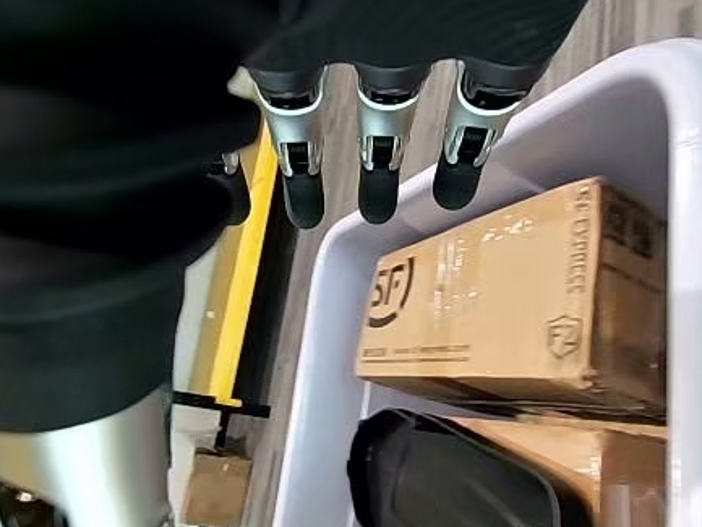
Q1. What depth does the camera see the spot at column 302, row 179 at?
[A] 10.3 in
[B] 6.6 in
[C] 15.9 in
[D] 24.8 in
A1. B

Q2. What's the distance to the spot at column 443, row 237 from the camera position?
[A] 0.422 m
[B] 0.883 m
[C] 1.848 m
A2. A

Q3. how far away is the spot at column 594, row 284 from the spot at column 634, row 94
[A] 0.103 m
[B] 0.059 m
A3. A

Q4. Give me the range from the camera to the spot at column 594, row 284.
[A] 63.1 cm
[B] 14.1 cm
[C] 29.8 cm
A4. C

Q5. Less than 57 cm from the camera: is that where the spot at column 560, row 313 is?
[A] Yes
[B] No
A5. A

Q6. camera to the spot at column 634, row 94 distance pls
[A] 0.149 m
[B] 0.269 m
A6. B

